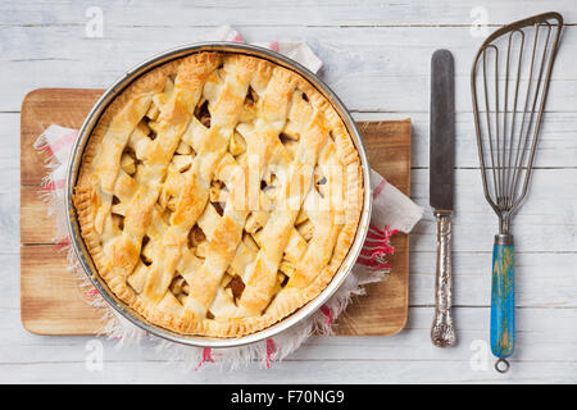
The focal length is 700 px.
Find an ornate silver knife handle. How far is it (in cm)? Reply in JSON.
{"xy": [443, 285], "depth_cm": 59.8}
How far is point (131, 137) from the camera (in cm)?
54.7
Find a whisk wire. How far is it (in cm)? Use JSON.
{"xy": [507, 110], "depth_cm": 61.1}
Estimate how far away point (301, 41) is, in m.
0.605
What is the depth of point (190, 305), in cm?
54.5
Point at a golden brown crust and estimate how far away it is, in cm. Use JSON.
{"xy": [186, 191], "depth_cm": 53.9}
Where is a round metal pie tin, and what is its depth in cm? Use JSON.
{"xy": [78, 158], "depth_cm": 53.8}
